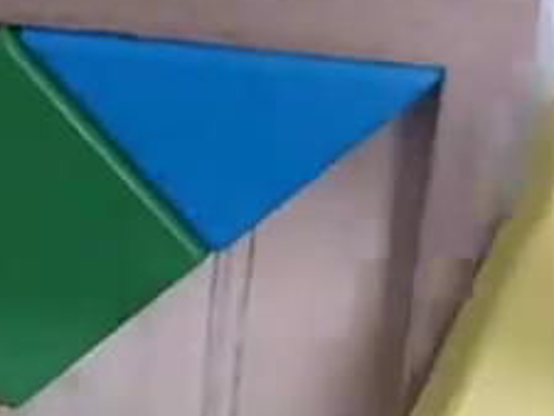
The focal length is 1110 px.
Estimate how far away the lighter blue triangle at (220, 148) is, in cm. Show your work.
Real size ≈ 2.5 cm
Edge pixels: (211, 247), (230, 48)
Size in pixels = sqrt((230 - 211)^2 + (247 - 48)^2) = 200 px
Depth = focal length * real size / size in pixels = 1110 * 2.5 / 200 = 13.9 cm
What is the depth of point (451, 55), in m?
0.128
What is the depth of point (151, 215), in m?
0.135
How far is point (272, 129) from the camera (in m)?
0.131
